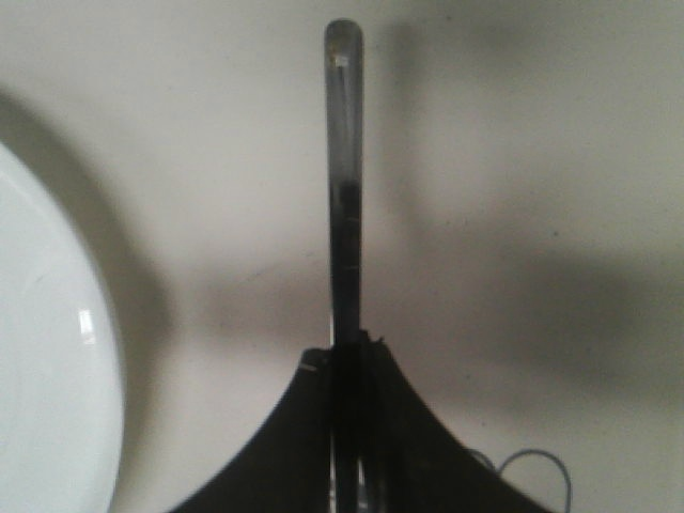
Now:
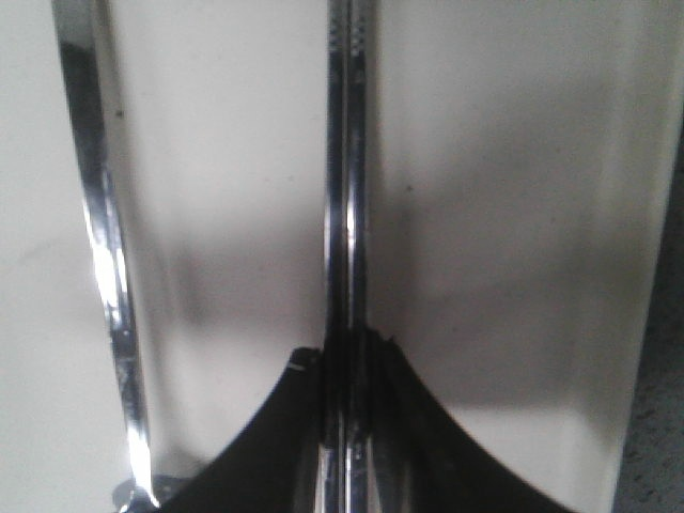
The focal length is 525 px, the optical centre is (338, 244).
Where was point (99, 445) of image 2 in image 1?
hidden
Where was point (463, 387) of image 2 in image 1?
[589, 393]
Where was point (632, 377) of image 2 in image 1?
out of view
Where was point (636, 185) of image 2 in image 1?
out of view
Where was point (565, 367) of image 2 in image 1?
[670, 377]
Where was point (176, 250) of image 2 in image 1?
[370, 271]
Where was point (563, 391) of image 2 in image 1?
[669, 398]
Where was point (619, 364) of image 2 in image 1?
out of view
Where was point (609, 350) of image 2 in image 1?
out of view
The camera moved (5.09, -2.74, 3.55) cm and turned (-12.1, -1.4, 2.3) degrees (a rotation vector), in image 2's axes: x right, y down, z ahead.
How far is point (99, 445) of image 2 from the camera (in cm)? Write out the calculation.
In image 1: hidden, so can't triangulate
Estimated depth ≈ 13.9 cm
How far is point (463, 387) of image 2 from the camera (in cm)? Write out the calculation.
In image 1: (589, 393)
Lens distortion: small
Without the rotation = (589, 393) rotated by (12.1, 1.4, -2.3) degrees = (599, 269)
Shift in x = 599 − 463 = 136 px
Pixels from centre = 599 − 338 = 261 px
Depth = (focal length × move right − pixels from centre × move ahead) / shift = (525 × 5.09 − 261 × 3.55) / 136 = (2672.25 − 926.55) / 136 = 1745.7 / 136 = 12.8 cm
